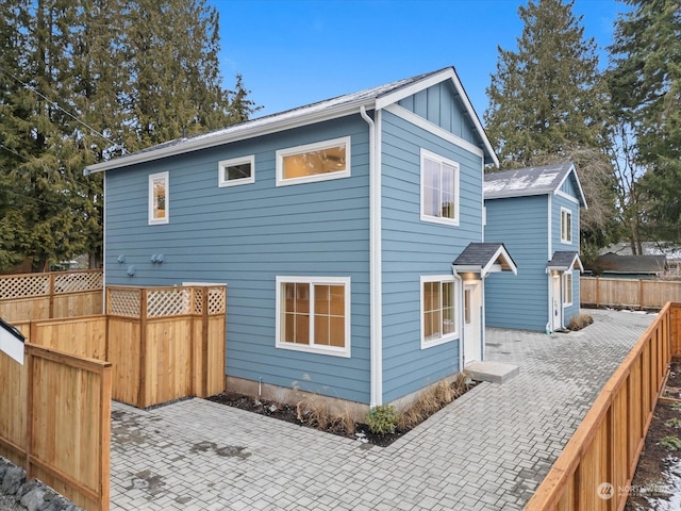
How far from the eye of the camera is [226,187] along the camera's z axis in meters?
8.34

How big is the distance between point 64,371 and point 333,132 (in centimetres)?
496

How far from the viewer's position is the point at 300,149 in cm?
729

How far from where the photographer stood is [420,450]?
18.1 feet

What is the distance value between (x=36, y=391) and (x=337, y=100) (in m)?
7.37

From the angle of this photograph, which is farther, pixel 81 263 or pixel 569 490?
pixel 81 263

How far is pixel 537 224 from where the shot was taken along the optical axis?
1396 cm

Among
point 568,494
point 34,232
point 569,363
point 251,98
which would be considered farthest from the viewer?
point 251,98

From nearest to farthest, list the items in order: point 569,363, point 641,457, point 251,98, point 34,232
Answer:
point 641,457 < point 569,363 < point 34,232 < point 251,98

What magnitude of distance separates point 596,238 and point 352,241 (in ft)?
78.5

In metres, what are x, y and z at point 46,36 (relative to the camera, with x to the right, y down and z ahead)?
(-11.40, -8.47, 16.11)

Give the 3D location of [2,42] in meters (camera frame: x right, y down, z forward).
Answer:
(-12.70, -8.02, 15.62)

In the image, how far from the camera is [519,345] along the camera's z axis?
12.0 m

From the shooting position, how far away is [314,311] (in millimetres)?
7062

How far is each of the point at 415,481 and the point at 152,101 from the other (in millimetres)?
20933

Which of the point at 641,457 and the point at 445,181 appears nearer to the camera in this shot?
the point at 641,457

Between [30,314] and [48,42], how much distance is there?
12136mm

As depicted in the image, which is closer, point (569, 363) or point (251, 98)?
point (569, 363)

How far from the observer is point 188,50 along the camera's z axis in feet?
77.6

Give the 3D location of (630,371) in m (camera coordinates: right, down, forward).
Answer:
(2.91, 1.16, 4.17)

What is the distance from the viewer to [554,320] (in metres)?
14.2

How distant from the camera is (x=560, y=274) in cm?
1449

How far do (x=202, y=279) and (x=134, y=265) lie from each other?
2.60 m
